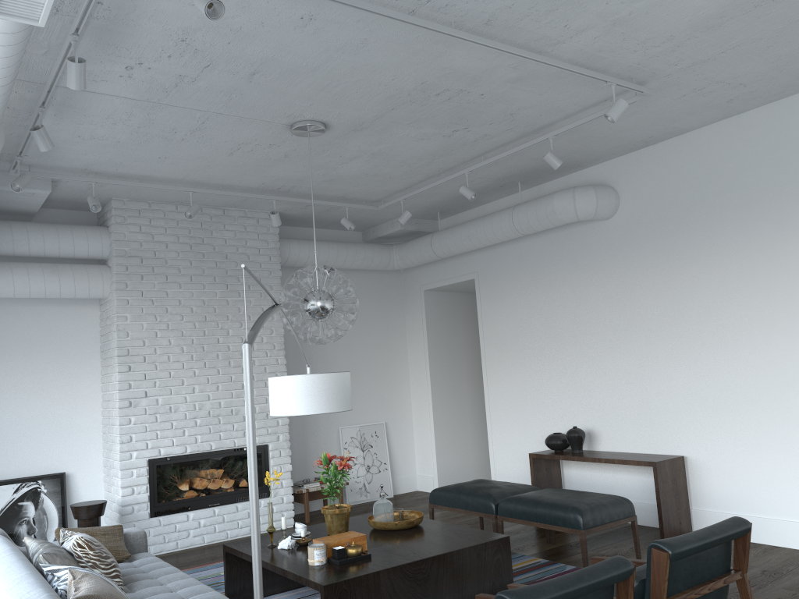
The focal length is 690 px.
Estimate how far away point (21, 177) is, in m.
4.849
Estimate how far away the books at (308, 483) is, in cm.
729.8
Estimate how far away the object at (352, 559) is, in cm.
395.1
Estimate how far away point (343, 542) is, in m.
4.071
